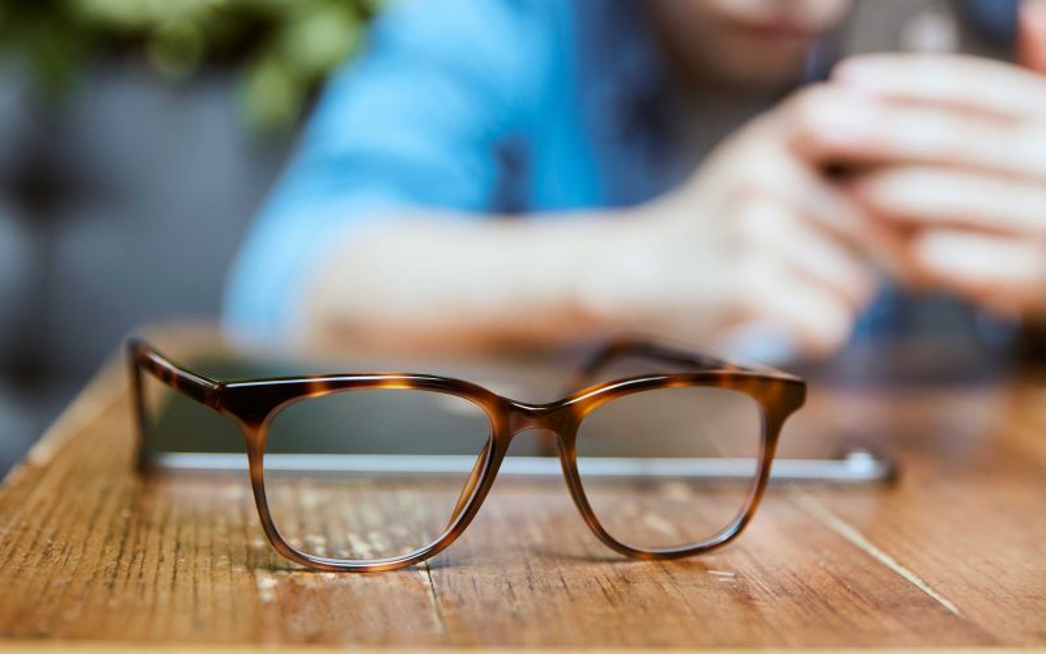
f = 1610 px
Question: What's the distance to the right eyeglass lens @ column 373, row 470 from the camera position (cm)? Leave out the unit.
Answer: 40.5

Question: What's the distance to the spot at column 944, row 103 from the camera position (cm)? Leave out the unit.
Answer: 57.6

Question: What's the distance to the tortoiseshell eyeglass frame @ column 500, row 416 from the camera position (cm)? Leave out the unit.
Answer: 35.2

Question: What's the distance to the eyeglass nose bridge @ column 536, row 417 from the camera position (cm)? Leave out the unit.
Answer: 35.5

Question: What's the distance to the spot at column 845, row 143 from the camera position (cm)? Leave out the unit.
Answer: 57.4

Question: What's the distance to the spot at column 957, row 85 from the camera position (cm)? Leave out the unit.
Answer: 57.5

